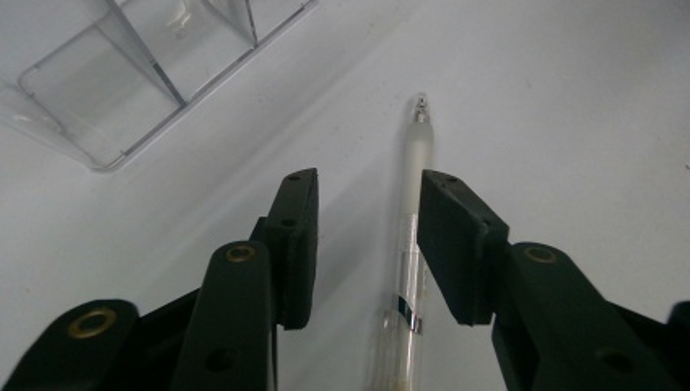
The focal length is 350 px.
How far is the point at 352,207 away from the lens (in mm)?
144

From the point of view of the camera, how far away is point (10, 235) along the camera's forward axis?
0.427 ft

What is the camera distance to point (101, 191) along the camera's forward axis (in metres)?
0.14

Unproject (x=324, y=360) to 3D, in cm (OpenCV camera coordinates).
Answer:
(-0.8, 6.1, 12.9)

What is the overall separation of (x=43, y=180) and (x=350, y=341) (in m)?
0.13

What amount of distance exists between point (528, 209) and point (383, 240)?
0.212 ft

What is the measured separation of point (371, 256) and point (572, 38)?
0.15 meters

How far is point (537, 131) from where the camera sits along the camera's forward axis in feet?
0.53

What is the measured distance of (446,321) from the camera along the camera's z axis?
0.14m

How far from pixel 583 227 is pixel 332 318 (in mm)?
113

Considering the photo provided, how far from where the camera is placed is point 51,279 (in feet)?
0.42

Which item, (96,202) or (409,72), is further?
(409,72)

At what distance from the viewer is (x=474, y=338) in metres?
0.14

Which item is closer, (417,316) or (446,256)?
(446,256)

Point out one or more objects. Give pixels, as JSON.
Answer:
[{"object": "clear pen", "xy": [412, 237]}]

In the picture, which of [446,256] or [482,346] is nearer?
[446,256]

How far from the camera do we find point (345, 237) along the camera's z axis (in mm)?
141

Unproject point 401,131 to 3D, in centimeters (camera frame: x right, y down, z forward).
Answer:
(2.4, -2.8, 15.4)
